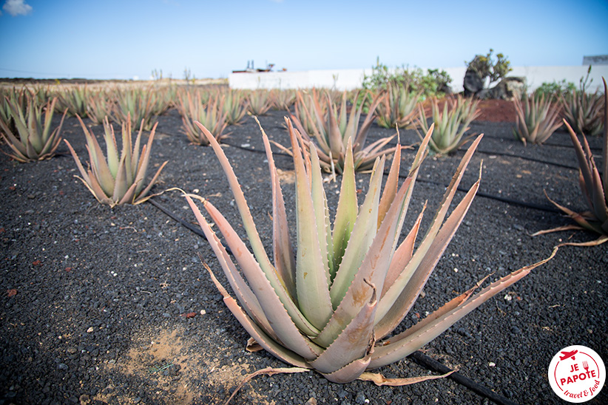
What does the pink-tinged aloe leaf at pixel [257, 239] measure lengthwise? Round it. Somewhere around 0.47 metres.
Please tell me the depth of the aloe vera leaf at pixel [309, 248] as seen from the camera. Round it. It's about 0.74 metres away.
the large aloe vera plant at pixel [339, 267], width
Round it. Just about 0.60 metres.
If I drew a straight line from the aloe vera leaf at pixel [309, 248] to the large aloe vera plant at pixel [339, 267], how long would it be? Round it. The distance is about 0.08 metres.
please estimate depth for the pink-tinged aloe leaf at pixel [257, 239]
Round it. 0.77 metres from the camera.
